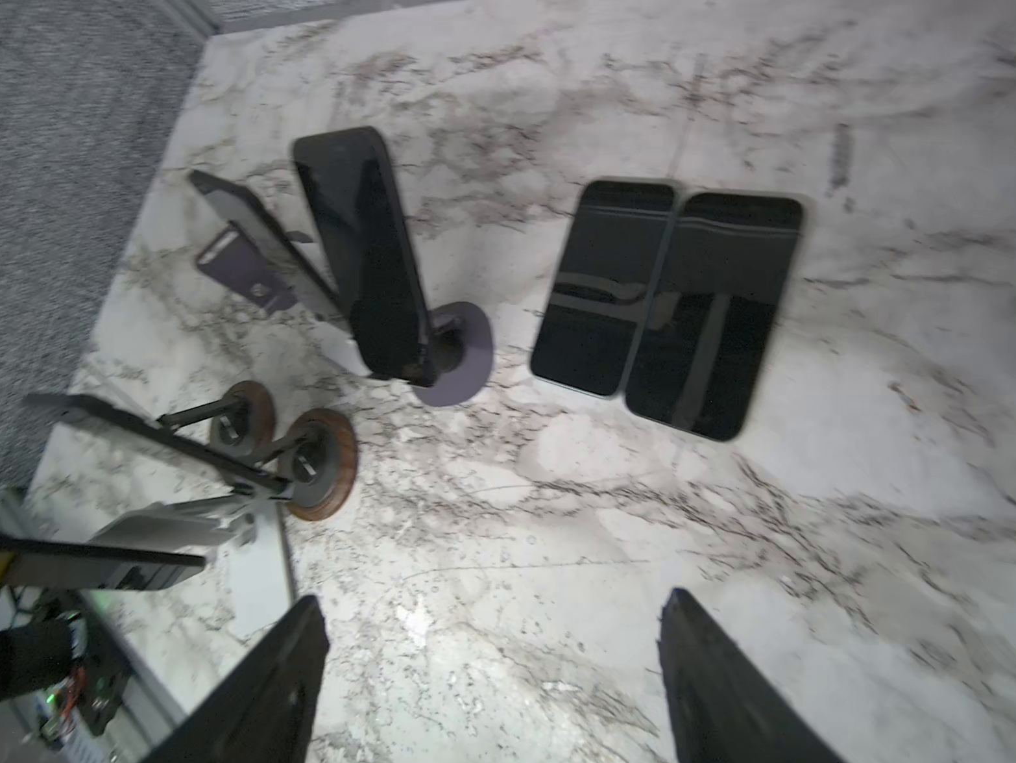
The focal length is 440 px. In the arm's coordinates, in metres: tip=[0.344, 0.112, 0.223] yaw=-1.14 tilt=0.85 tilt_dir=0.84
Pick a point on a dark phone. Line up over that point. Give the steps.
Dark phone: at (341, 160)
Going straight down, the gripper lands at: (608, 547)
Offset right in the picture ≈ -0.099 m
Offset up in the picture ≈ 0.190 m
Picture right, in the arm's axes = (cos(yaw), sin(yaw)) = (cos(-1.14), sin(-1.14)) = (0.418, -0.909)
Picture up, in the arm's axes = (-sin(yaw), cos(yaw)) = (0.909, 0.418)
Move = offset right · picture right + offset up · picture up = -0.099 · (0.418, -0.909) + 0.190 · (0.909, 0.418) = (0.131, 0.169) m
Goal = tip + move = (0.344, 0.112) + (0.131, 0.169) = (0.475, 0.281) m
Distance to move = √(0.131² + 0.169²) = 0.214 m
Lined up before the move (within 0.02 m)? 0.214 ≥ 0.02, so no
